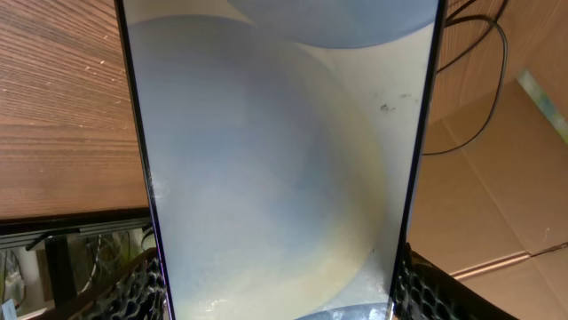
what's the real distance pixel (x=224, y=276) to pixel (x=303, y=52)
0.068 metres.
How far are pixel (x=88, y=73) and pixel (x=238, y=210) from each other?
0.189 metres.
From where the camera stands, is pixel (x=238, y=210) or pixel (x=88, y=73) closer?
Pixel (x=238, y=210).
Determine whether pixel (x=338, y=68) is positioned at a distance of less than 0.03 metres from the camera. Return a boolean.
False
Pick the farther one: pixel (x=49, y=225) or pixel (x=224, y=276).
Pixel (x=49, y=225).
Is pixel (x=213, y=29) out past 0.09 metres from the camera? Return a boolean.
False
